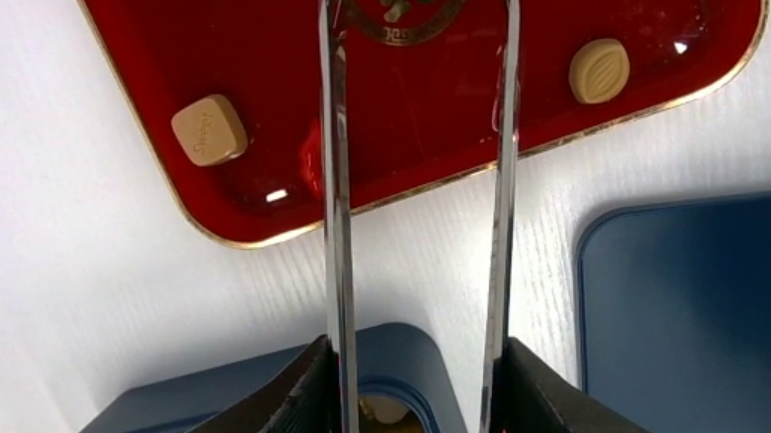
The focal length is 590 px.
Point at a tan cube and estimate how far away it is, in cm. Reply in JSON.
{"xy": [210, 132], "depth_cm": 24.4}
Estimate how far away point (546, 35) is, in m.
0.231
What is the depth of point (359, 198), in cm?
24.7
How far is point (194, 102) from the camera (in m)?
0.241
